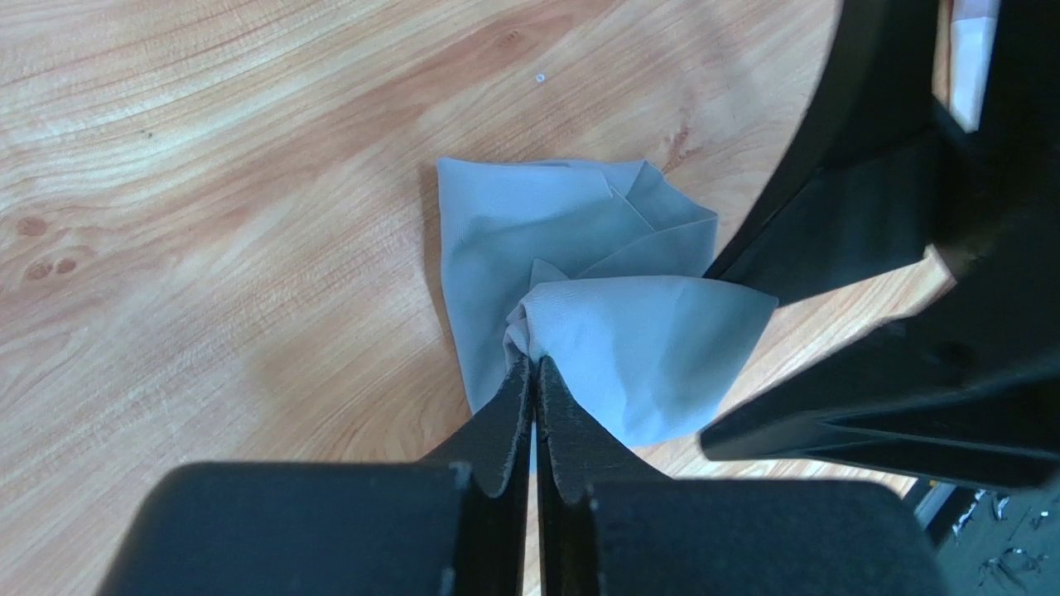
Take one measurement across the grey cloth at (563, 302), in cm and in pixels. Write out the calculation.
Physical span ≈ 10.4 cm
Endpoints: (445, 300), (775, 306)
Span in pixels = √((775 - 445)² + (306 - 300)²) = 330 px
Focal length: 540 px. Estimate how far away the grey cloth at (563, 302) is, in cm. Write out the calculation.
Distance from the camera = focal length · physical span / span in pixels = 540 · 10.4 / 330 = 17.0 cm
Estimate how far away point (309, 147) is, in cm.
15.3
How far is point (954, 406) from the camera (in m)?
0.122
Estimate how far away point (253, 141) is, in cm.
14.7
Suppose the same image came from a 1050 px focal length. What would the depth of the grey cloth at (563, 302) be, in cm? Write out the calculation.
Distance from the camera = focal length · physical span / span in pixels = 1050 · 10.4 / 330 = 33.1 cm
